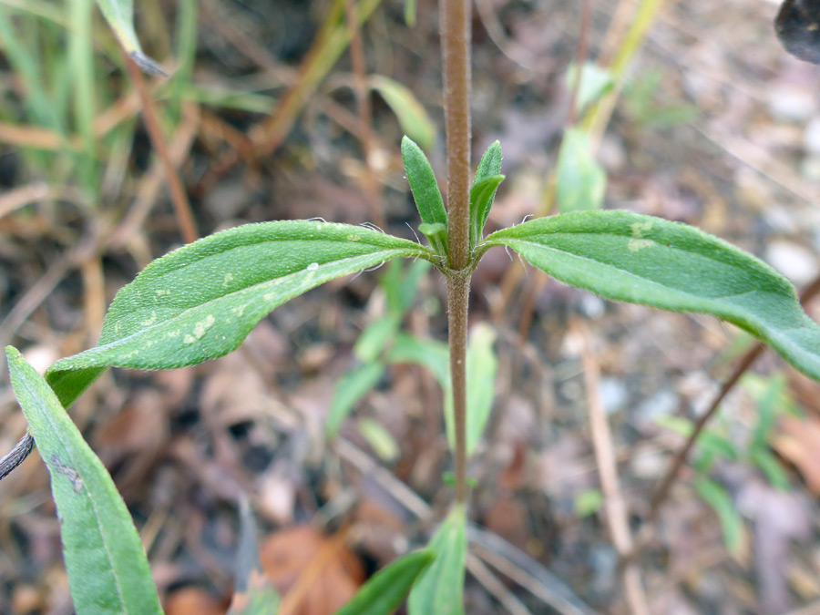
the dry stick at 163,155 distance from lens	16cm
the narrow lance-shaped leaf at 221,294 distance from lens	9cm
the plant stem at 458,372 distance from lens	11cm
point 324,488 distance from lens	22cm
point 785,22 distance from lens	10cm
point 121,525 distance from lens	9cm
